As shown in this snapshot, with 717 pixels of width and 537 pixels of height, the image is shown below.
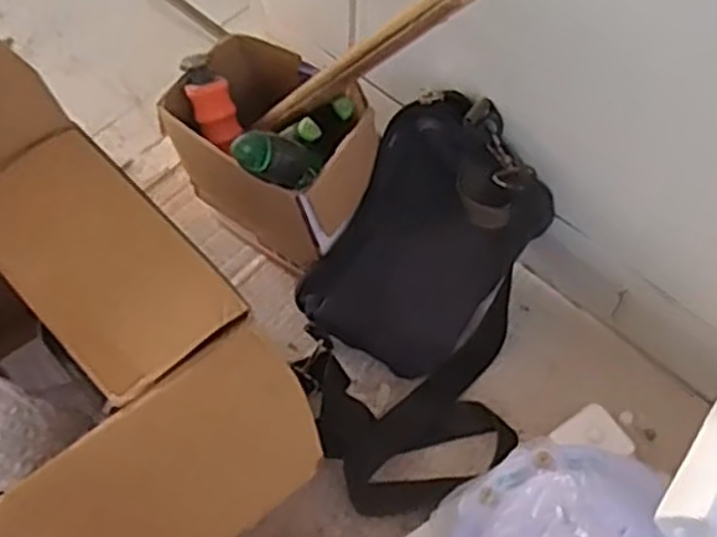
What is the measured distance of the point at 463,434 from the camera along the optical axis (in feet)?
2.18

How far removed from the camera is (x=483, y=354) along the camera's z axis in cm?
68.0

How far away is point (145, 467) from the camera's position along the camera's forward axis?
0.50m

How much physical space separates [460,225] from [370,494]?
0.730ft

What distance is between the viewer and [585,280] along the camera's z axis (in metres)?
0.68

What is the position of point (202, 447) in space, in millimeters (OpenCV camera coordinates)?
(-93, 108, 510)

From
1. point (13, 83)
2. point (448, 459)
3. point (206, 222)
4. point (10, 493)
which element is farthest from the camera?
point (206, 222)

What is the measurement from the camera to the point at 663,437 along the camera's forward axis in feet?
2.12

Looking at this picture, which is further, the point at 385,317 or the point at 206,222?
the point at 206,222

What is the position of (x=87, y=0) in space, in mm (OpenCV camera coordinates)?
(-290, -290, 919)

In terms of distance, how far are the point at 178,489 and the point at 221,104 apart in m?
0.31

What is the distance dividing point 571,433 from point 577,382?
0.256 feet

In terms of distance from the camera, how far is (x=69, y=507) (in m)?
0.49

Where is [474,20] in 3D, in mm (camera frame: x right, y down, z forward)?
(89, -189, 616)

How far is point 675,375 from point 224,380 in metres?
0.38

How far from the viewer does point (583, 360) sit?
687 millimetres

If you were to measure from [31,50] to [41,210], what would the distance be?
1.208ft

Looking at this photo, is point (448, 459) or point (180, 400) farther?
point (448, 459)

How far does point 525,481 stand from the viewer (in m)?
0.58

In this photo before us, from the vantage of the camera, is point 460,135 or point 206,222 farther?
point 206,222

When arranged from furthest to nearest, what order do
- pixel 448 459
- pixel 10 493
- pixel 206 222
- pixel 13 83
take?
pixel 206 222 → pixel 448 459 → pixel 13 83 → pixel 10 493

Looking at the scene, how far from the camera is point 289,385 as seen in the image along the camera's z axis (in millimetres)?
520

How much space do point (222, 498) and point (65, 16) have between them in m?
0.62
